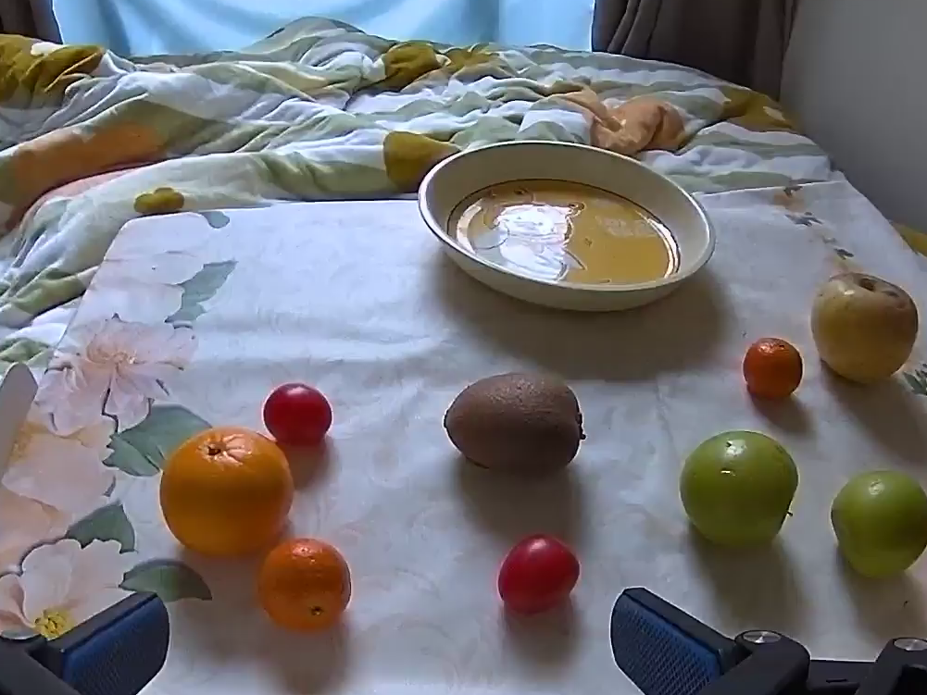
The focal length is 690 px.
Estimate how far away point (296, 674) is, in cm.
25.6
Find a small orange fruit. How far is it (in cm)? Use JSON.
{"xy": [227, 485], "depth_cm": 26.6}
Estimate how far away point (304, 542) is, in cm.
26.4
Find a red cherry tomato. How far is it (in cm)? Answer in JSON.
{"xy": [540, 568], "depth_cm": 26.1}
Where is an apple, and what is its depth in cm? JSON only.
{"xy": [864, 322], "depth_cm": 31.9}
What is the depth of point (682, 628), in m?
0.111
